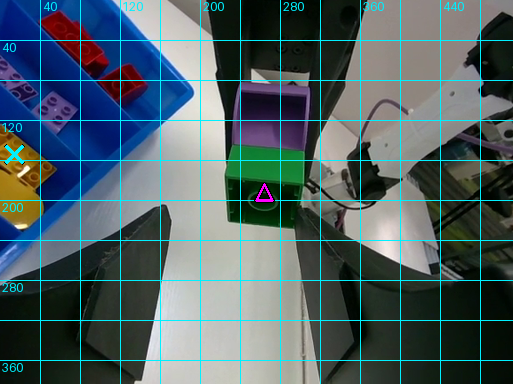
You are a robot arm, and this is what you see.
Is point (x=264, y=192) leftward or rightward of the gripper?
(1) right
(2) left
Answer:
1
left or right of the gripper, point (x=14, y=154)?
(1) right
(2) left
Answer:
2
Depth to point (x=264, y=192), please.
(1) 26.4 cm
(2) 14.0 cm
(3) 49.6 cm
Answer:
2
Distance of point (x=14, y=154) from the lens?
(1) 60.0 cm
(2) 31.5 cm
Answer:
2
